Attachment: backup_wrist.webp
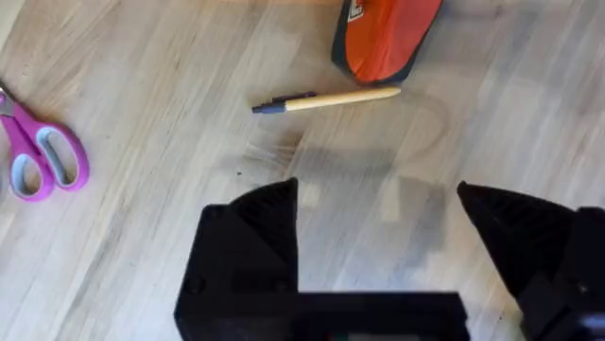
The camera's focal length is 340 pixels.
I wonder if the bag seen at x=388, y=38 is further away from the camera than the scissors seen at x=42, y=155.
no

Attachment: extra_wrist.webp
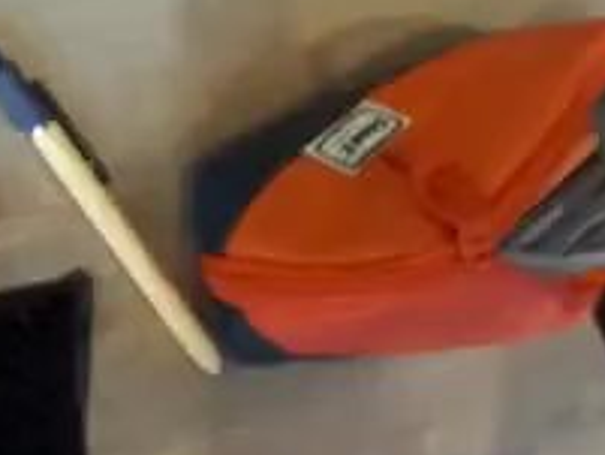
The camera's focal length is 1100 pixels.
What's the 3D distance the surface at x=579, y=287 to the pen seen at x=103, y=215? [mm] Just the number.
163

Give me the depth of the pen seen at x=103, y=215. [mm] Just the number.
360

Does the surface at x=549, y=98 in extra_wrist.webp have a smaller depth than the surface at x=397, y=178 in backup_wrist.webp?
no

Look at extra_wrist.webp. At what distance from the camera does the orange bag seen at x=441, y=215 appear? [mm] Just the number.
367

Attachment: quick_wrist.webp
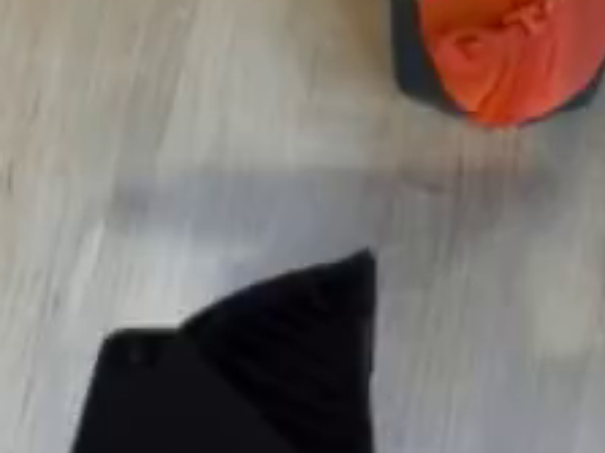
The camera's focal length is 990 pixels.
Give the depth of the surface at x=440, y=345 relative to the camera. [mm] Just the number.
381

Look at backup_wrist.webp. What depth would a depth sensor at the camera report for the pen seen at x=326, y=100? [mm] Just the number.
336

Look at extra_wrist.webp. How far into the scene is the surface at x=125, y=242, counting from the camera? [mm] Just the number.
366

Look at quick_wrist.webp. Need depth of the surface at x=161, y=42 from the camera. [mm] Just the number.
396

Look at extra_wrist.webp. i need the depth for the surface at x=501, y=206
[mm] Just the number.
375

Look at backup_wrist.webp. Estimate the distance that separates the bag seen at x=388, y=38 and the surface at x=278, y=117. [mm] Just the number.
126

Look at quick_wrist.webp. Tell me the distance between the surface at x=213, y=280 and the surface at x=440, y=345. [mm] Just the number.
92

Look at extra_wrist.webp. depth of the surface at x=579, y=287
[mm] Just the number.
394

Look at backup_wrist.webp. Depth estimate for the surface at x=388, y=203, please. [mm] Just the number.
338

